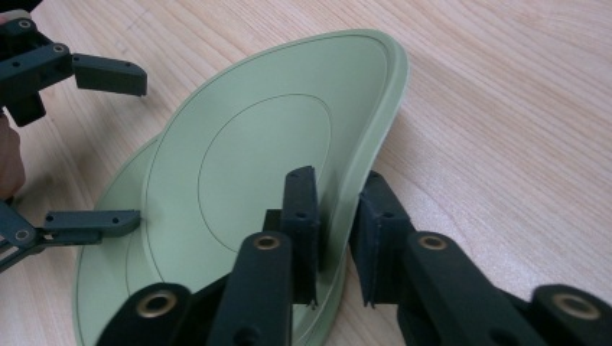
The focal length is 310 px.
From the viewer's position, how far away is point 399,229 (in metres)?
0.074

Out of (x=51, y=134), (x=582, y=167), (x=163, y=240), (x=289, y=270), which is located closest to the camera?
(x=289, y=270)

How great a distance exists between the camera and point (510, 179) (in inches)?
5.39

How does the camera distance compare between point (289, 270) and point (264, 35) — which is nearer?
point (289, 270)

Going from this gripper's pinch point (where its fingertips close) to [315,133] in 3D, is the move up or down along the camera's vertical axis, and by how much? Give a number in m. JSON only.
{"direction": "up", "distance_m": 0.025}

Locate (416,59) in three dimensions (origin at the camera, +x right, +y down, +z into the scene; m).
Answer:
(0.060, -0.062, 0.170)

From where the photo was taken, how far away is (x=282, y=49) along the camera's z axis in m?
0.176

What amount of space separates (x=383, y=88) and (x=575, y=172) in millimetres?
97

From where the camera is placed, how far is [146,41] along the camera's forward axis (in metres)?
0.251

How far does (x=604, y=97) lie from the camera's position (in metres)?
0.136

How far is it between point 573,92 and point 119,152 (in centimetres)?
26.4

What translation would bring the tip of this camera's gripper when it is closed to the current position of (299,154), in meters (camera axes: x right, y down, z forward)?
(-0.012, -0.015, 0.036)

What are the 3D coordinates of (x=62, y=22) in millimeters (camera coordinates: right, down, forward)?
(-236, -146, 303)

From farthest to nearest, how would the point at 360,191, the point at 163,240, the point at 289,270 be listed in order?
the point at 163,240
the point at 360,191
the point at 289,270

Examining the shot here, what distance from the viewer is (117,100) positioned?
0.780 feet

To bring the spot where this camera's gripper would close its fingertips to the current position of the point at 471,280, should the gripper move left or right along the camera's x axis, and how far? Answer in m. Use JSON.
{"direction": "right", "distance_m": 0.022}

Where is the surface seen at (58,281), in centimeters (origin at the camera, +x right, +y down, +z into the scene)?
(-15.5, 6.9, 19.5)

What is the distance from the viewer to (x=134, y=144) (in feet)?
0.707

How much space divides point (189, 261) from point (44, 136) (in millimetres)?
194

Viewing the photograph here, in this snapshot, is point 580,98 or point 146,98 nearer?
point 580,98

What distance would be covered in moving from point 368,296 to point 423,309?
22 millimetres

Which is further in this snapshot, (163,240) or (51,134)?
(51,134)

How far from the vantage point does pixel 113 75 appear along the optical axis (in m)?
0.194

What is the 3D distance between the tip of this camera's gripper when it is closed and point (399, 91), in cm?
4.1

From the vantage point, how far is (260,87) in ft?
0.572

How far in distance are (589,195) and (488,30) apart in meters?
0.093

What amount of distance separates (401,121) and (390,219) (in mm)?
100
